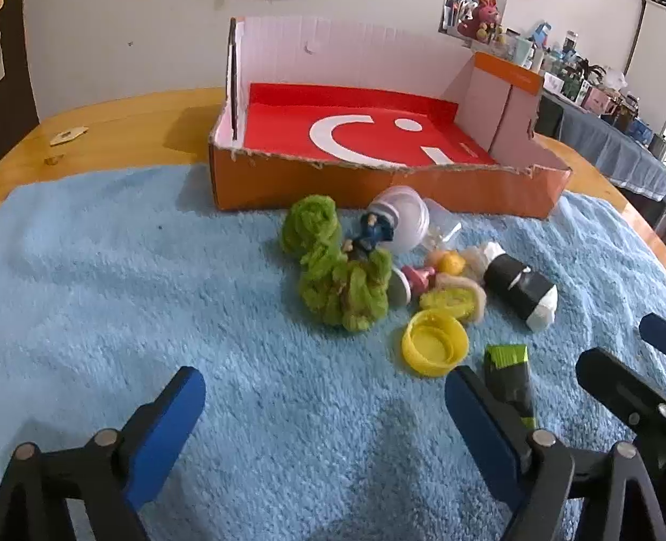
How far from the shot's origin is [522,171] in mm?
185

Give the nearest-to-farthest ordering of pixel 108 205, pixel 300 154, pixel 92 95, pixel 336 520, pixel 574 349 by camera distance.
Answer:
1. pixel 336 520
2. pixel 574 349
3. pixel 108 205
4. pixel 300 154
5. pixel 92 95

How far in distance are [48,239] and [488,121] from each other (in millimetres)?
429

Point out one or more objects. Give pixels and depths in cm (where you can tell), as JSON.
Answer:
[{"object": "blue towel", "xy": [110, 283], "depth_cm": 14.8}, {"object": "orange cardboard box", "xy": [377, 182], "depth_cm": 18.6}, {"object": "fuzzy green toy", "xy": [335, 273], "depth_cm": 14.0}, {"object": "clear plastic capsule", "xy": [401, 217]}, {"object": "yellow lid", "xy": [434, 342], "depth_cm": 14.6}, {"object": "green foil wrapper", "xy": [510, 368], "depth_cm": 13.1}]

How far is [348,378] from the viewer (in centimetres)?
13.3

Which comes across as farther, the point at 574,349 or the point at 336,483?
the point at 574,349

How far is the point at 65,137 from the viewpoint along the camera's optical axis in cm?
28.1

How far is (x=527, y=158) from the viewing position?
0.882 ft

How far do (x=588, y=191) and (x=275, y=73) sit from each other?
43.5cm

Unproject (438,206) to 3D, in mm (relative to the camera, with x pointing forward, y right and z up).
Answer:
(204, 68, 41)

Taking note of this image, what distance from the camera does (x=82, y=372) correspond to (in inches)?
4.43

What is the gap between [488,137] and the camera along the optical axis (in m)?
0.321

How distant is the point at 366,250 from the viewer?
16.1 centimetres

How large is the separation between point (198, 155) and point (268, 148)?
2.42 inches

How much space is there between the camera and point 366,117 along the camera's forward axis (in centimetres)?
34.2

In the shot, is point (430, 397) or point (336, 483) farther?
point (430, 397)

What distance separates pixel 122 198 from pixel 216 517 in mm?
209

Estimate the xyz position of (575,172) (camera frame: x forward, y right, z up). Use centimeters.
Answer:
(39.4, 37.8, 15.6)
